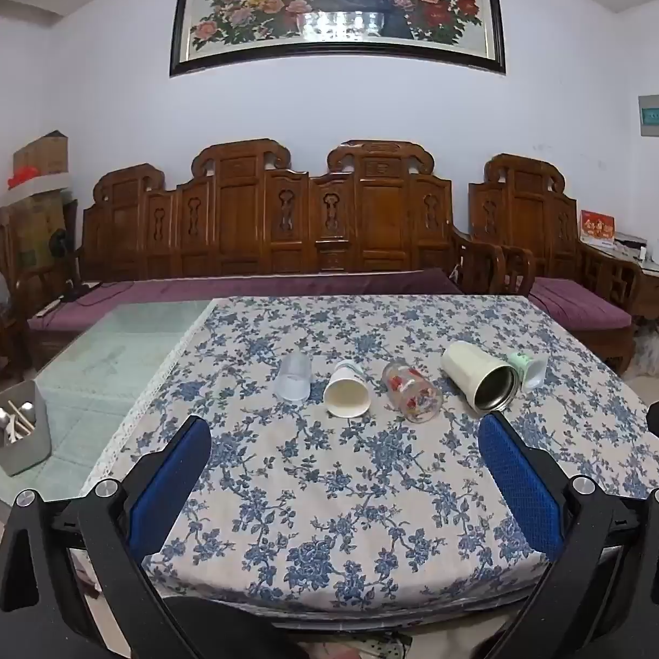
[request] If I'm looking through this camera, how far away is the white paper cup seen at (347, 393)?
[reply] 0.494 m
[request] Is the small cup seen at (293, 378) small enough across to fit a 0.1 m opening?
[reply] yes
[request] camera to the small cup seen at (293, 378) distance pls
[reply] 0.542 m
